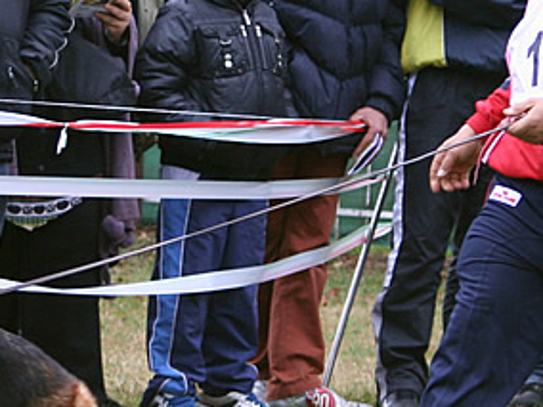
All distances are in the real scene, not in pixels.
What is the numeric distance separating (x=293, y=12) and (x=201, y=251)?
1301 mm

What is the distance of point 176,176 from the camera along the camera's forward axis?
49.5 ft

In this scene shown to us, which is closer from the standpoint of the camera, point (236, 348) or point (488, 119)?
point (488, 119)

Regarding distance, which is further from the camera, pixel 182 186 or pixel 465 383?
pixel 182 186

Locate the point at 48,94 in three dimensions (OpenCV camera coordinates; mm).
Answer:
(-1038, -508, 14425)

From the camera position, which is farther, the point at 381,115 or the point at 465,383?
the point at 381,115

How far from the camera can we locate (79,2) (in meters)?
14.3

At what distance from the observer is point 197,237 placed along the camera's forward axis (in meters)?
14.8

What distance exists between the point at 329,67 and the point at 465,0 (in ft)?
2.72

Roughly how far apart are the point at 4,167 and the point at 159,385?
1.83 metres

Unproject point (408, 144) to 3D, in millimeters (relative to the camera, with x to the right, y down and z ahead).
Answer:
(692, -300, 15724)

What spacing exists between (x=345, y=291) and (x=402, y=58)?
38.7 ft

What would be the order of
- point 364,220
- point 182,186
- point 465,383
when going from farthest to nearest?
point 364,220 > point 182,186 > point 465,383

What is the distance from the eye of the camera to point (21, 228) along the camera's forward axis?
14893 millimetres

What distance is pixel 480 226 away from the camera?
10963mm

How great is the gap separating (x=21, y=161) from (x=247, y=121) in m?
1.08

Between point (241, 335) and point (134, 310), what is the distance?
9510 millimetres

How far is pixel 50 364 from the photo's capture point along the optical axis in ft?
33.1

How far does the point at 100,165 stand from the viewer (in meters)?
14.7

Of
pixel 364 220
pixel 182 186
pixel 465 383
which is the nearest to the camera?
pixel 465 383

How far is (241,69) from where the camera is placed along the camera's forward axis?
14608 mm

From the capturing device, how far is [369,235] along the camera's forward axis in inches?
655

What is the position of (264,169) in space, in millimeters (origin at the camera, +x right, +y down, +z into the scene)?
(-33, -167, 15077)
